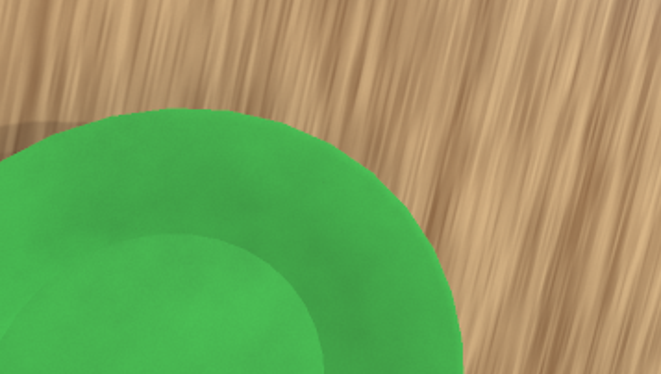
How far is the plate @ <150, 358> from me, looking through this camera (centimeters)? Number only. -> 31.2
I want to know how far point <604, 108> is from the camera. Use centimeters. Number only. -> 36.5
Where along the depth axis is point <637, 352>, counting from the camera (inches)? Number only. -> 15.7
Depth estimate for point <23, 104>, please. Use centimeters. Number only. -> 28.1
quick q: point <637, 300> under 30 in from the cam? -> Yes
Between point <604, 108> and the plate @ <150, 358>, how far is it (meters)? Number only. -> 0.190
